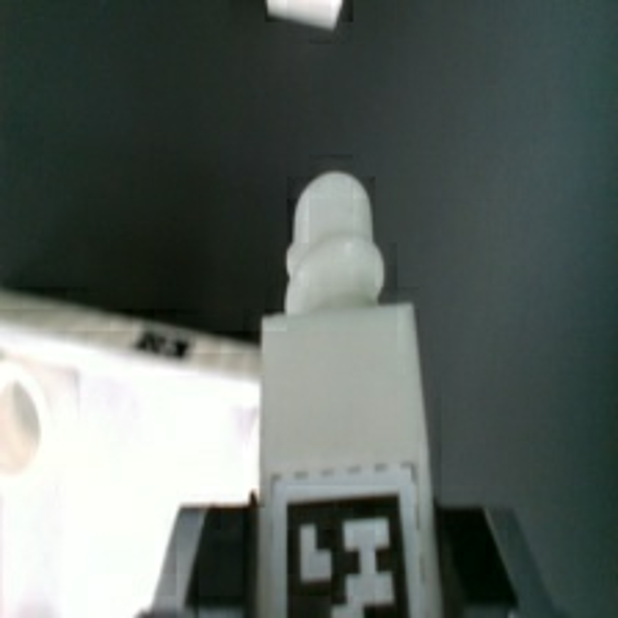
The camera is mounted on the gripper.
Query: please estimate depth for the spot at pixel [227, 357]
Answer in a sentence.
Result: The camera is separated from the spot at pixel [227, 357] by 19.5 cm.
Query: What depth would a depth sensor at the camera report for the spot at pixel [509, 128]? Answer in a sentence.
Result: Along the camera's viewing axis, the spot at pixel [509, 128] is 20.5 cm out.
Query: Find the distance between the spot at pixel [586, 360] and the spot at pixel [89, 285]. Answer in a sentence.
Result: The spot at pixel [89, 285] lies at a distance from the spot at pixel [586, 360] of about 24.2 cm.
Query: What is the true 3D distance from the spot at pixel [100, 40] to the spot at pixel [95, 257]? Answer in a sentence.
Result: Going straight from the spot at pixel [100, 40] to the spot at pixel [95, 257] covers 5.4 cm.
